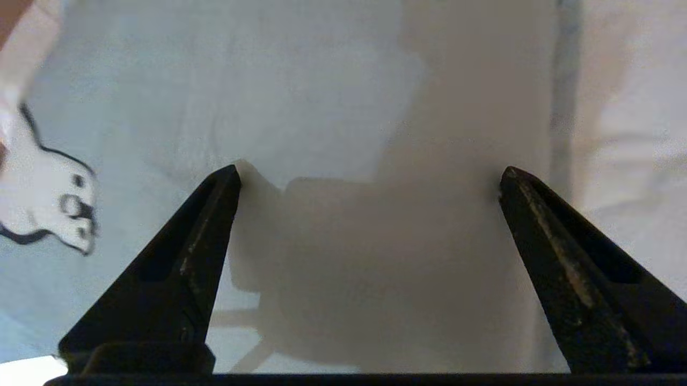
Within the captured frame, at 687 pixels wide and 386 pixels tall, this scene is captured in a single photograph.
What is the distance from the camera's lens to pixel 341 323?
0.813 feet

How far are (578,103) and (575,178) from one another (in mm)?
54

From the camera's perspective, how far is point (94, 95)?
343 mm

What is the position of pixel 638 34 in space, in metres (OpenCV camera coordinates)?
(0.204, -0.112, 0.238)

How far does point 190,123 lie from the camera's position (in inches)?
12.18

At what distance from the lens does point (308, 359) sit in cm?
25.1

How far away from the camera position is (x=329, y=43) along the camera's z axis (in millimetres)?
289

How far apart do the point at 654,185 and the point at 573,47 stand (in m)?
0.108

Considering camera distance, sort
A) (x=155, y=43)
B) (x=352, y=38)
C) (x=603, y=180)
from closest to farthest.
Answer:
(x=603, y=180) → (x=352, y=38) → (x=155, y=43)

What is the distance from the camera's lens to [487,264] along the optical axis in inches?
9.09

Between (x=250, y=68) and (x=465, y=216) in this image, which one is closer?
(x=465, y=216)

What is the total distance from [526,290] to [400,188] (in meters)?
0.106

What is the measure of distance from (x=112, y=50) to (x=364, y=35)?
258 mm

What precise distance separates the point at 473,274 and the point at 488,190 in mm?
58

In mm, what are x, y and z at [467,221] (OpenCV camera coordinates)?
(84, 18, 238)

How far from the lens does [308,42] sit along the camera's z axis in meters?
0.294

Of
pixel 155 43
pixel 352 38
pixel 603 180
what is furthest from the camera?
pixel 155 43

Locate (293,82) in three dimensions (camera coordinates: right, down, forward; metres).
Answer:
(-0.043, -0.094, 0.290)

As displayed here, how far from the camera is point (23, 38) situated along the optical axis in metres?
0.395

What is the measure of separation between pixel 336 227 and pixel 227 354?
0.436ft

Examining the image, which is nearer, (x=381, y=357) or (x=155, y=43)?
(x=381, y=357)

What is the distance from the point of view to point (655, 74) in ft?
0.759

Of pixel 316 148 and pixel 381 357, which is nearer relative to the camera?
pixel 381 357
